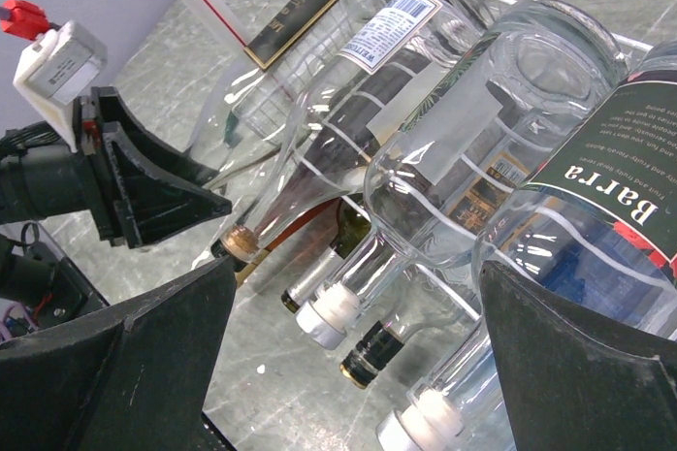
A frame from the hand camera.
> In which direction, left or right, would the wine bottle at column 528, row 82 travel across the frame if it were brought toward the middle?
left
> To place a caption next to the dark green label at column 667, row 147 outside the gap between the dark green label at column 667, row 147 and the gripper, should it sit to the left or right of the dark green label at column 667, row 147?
right
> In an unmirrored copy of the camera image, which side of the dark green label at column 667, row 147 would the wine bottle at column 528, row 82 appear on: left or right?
left
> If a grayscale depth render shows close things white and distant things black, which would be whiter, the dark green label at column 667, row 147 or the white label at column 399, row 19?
the dark green label
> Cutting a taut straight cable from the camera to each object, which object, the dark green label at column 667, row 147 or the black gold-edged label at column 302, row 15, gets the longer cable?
the black gold-edged label
